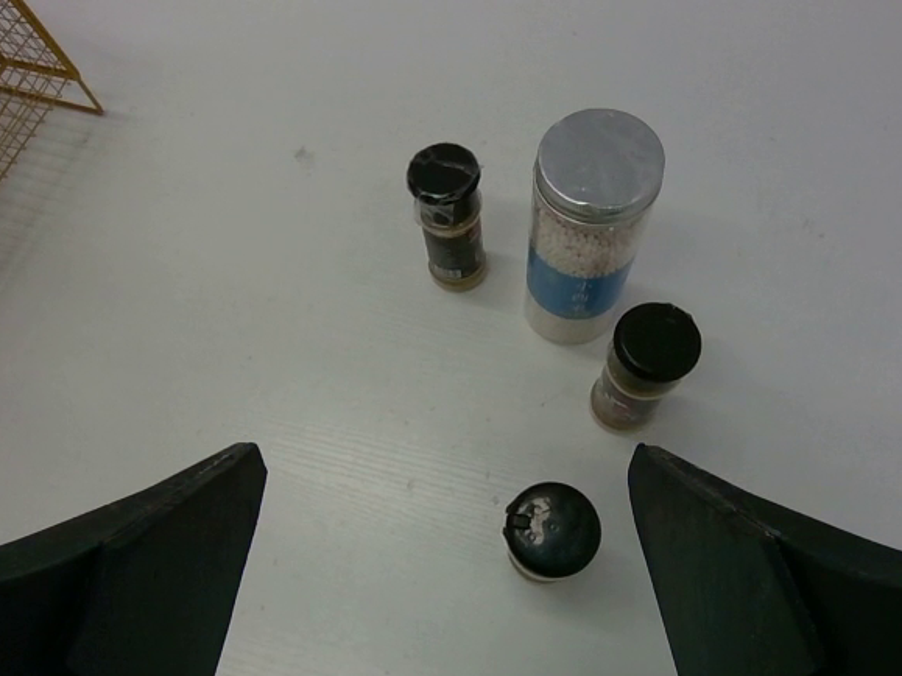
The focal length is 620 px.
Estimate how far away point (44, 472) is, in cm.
40.3
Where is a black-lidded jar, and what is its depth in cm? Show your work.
Location: (444, 172)
Edges: (417, 219), (479, 215)
Size in the image = √((479 - 417)² + (219 - 215)²) = 62 px
True size ≈ 3.6 cm
Depth = focal length × true size / size in the image = 620 × 3.6 / 62 = 36.0 cm
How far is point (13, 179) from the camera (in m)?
0.497
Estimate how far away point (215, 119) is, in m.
0.499
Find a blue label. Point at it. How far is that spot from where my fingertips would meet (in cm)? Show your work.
Where the fingertips would meet: pixel (441, 457), depth ≈ 14.9 cm
Blue label: pixel (569, 296), depth ≈ 33.9 cm
Forward = object depth - fingertip depth = 33.9 - 14.9 = 19.0 cm
Right of the fingertips ≈ 7.0 cm
Down from the fingertips ≈ -6.2 cm
Distance = √(forward² + right² + down²) = √(19.0² + 7.0² + (-6.2)²) = 21.2 cm
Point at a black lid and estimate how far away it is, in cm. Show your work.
Location: (656, 338)
Edges: (613, 342), (700, 342)
Size in the image = 700 - 613 = 87 px
True size ≈ 4.0 cm
Depth = focal length × true size / size in the image = 620 × 4.0 / 87 = 28.5 cm
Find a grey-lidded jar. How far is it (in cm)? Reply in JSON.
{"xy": [600, 159], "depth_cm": 27.2}
